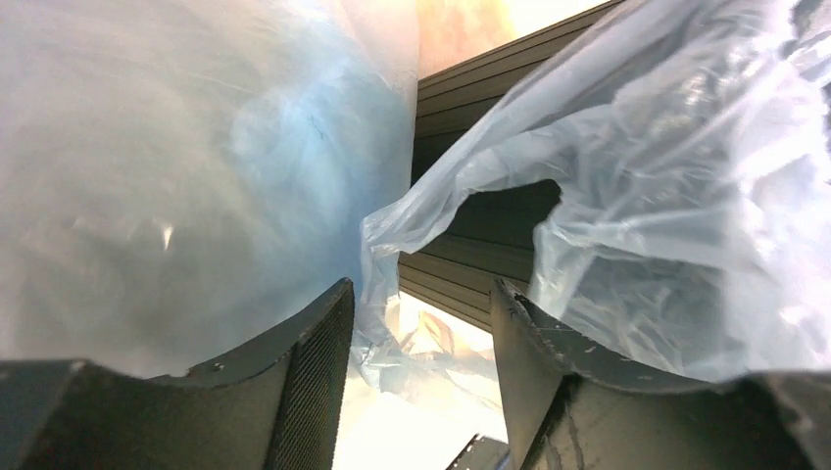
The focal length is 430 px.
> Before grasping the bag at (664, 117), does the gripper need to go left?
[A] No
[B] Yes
[A] No
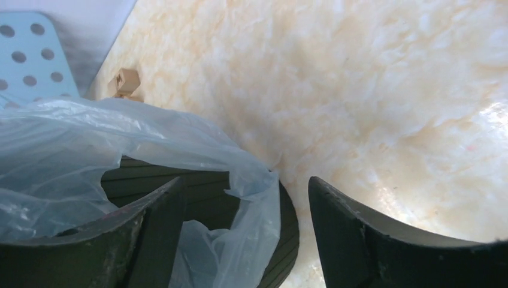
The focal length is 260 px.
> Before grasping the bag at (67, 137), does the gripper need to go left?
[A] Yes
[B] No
[A] Yes
